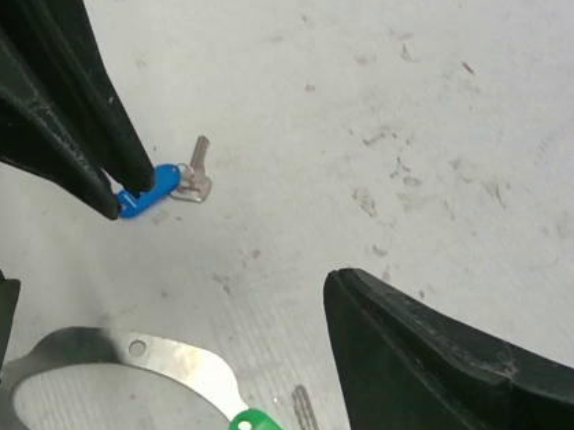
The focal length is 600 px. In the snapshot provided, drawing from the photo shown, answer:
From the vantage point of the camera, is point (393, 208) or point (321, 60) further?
point (321, 60)

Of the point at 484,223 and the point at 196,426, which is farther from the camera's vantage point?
the point at 484,223

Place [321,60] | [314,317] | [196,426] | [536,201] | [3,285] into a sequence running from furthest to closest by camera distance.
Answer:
1. [321,60]
2. [536,201]
3. [314,317]
4. [196,426]
5. [3,285]

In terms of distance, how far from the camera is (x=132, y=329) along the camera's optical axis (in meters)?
0.31

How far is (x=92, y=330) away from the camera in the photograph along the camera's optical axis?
1.022 feet

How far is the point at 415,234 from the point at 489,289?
0.156ft

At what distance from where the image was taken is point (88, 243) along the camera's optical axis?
1.124 ft

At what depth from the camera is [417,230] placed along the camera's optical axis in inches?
14.10

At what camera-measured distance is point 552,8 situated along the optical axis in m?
0.48

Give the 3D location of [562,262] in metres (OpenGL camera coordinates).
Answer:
(0.145, -0.025, -0.351)

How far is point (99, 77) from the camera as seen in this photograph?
177mm

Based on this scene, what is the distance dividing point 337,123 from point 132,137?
23.8 centimetres

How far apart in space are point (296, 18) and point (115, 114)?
31.8cm

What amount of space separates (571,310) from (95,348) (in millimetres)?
247

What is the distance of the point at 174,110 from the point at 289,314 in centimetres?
17.1

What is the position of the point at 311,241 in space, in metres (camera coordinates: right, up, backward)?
(0.013, -0.015, -0.351)

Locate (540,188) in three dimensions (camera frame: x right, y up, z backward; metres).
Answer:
(0.146, 0.016, -0.379)

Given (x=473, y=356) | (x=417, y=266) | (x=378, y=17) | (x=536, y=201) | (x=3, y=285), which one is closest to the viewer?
(x=473, y=356)

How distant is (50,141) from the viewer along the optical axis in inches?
6.77

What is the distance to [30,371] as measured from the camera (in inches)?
11.66

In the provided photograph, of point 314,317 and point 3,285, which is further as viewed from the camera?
point 314,317

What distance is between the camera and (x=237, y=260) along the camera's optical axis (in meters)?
0.34

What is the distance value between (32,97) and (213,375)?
0.601 feet
